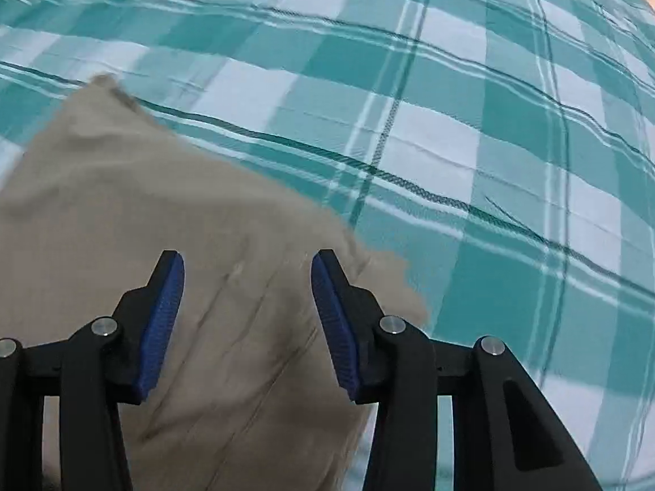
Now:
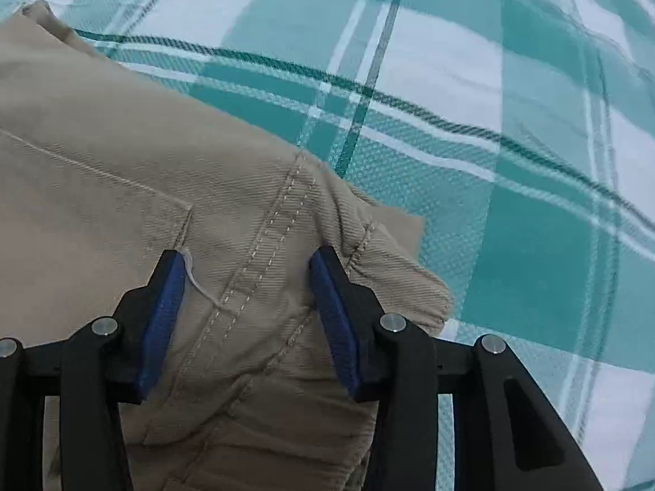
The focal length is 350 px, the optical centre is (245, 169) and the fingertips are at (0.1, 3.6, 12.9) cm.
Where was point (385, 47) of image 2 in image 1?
[387, 134]
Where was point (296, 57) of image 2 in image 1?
[320, 142]
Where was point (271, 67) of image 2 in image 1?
[301, 150]
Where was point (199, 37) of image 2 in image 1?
[245, 121]
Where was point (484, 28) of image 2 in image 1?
[468, 116]
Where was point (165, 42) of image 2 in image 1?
[218, 123]
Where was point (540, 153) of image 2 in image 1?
[501, 218]
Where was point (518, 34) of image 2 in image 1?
[495, 119]
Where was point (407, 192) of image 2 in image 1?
[397, 243]
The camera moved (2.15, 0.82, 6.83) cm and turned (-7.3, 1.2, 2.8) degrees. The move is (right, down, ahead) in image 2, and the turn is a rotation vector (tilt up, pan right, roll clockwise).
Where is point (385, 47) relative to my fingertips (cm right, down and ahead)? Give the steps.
Match in image 1: (387, 134)
Lens distortion: too large to triangulate
Depth ≈ 18.4 cm
Right of the camera ≈ 8.2 cm
Down from the camera ≈ -7.1 cm
Offset = (right, down, depth) - fingertips = (8.2, -7.1, 18.4) - (0.1, 3.6, 12.9) = (8.1, -10.7, 5.5) cm
Would closing now pinch that exact spot? no
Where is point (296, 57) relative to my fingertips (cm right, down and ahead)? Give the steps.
Match in image 1: (320, 142)
Lens distortion: too large to triangulate
Depth ≈ 18.9 cm
Right of the camera ≈ 2.9 cm
Down from the camera ≈ -6.3 cm
Offset = (right, down, depth) - fingertips = (2.9, -6.3, 18.9) - (0.1, 3.6, 12.9) = (2.8, -9.9, 6.0) cm
Would closing now pinch that exact spot? no
